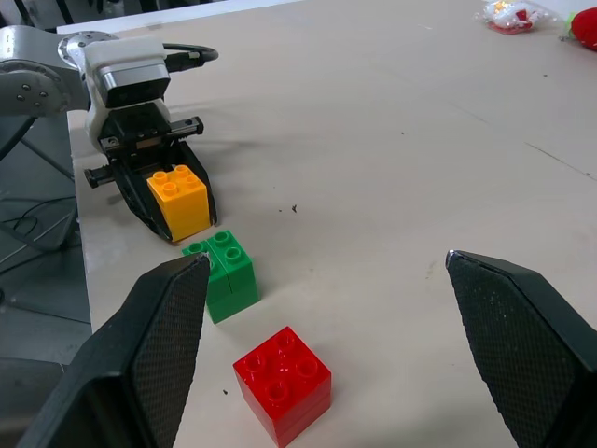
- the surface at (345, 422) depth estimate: 17 cm
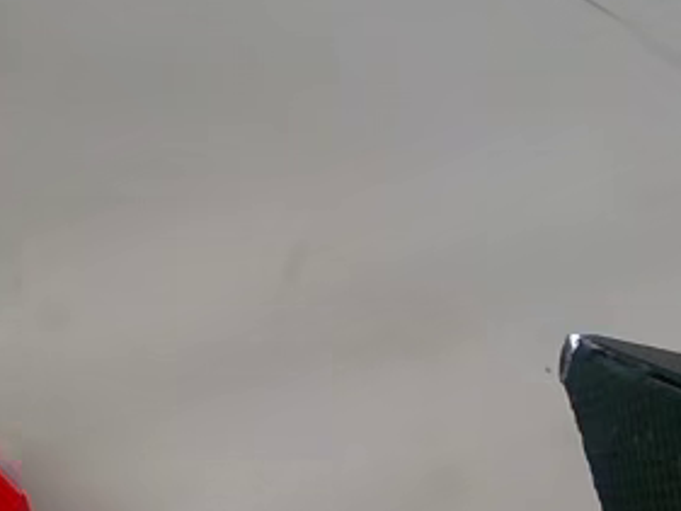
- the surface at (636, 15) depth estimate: 38 cm
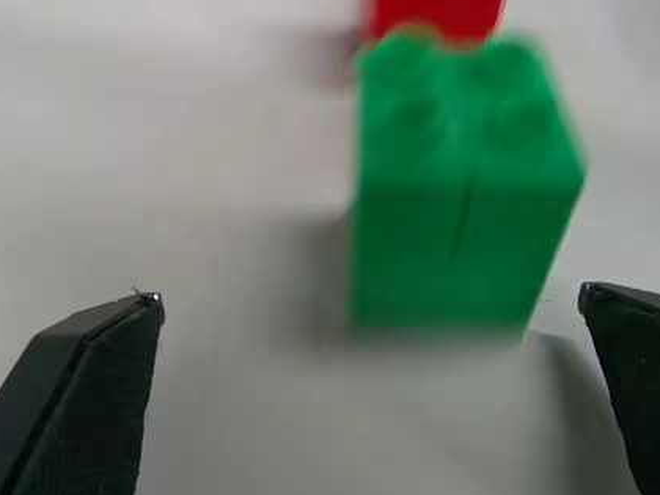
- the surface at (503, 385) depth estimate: 10 cm
